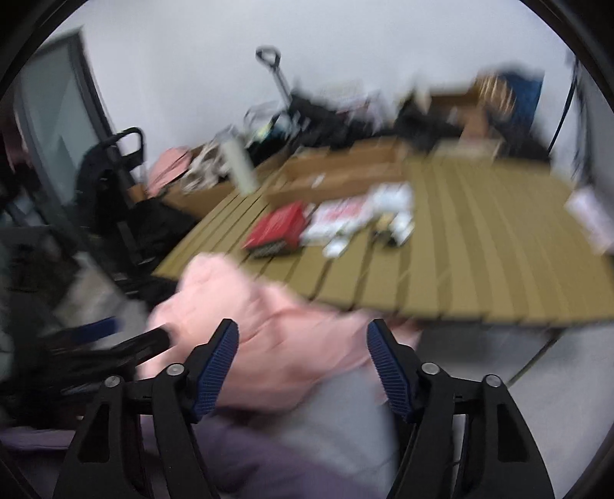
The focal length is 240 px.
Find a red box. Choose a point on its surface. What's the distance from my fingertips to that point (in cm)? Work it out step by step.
Where the fingertips would meet: pixel (304, 325), depth ≈ 12.9 cm
Red box: pixel (276, 234), depth ≈ 38.5 cm
Forward = object depth - fingertip depth = 38.5 - 12.9 = 25.6 cm
Right of the fingertips ≈ -4.5 cm
Down from the fingertips ≈ -7.9 cm
Distance = √(forward² + right² + down²) = √(25.6² + (-4.5)² + (-7.9)²) = 27.2 cm
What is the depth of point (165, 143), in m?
1.53
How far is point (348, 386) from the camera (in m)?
0.23
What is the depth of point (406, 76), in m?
0.76
